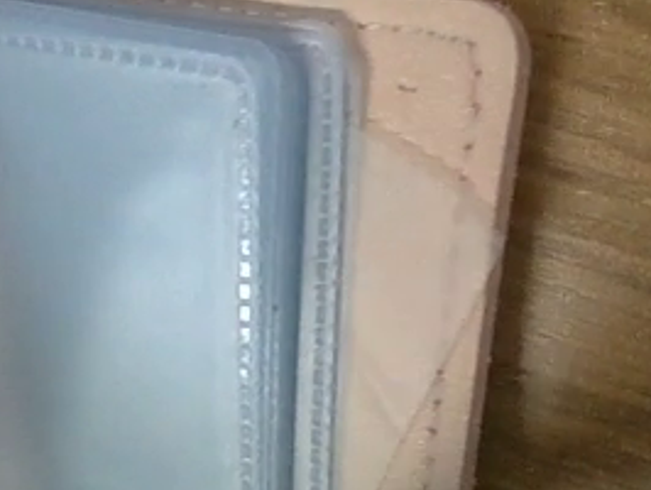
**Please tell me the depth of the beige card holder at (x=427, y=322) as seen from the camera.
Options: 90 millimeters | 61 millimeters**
90 millimeters

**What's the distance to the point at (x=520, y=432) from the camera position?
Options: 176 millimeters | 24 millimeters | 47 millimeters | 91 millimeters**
91 millimeters

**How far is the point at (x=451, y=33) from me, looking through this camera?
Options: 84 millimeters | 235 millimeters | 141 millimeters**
84 millimeters

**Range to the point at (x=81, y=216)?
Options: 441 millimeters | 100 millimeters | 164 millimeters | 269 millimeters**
100 millimeters

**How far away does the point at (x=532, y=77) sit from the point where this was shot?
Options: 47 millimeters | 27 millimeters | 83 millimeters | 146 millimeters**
83 millimeters

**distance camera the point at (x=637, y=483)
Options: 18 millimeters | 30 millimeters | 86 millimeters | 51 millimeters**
86 millimeters

